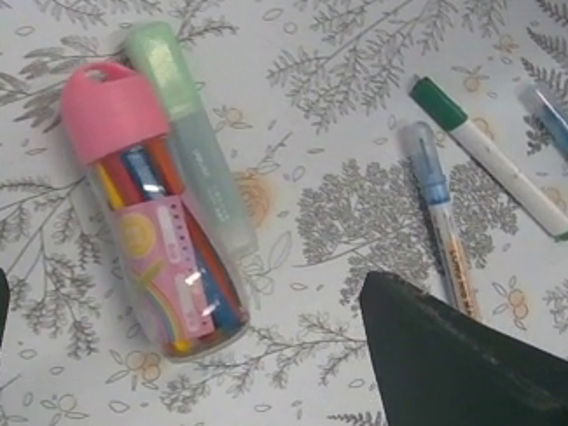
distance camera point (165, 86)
Roughly 12 inches from the viewpoint.
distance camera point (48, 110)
Roughly 12 inches from the viewpoint.
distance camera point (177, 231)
Roughly 11 inches from the viewpoint.
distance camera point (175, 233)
Roughly 11 inches from the viewpoint.
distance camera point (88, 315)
Roughly 12 inches from the viewpoint.
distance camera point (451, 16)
Roughly 15 inches from the viewpoint.
